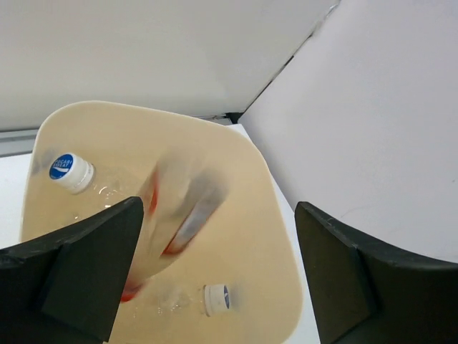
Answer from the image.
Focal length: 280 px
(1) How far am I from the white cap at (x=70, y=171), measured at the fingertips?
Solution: Approximately 5.9 in.
